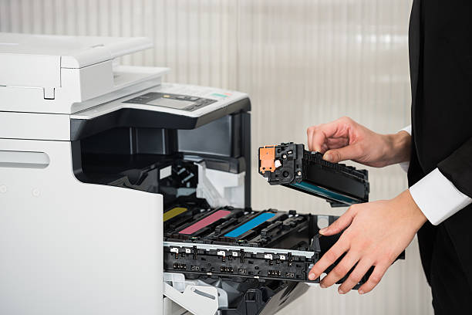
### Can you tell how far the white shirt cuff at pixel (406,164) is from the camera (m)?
1.44 m.

